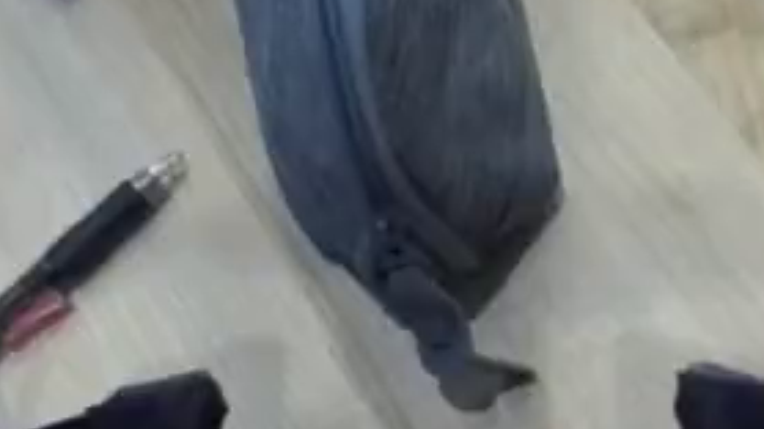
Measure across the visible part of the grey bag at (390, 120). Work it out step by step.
Physical span ≈ 7.6 cm
Opposite edges: (270, 146), (539, 88)
Span in the image = √((539 − 270)² + (146 − 88)²) = 275 px
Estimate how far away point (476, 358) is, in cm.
28.0
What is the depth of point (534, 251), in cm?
29.7
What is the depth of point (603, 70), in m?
0.312
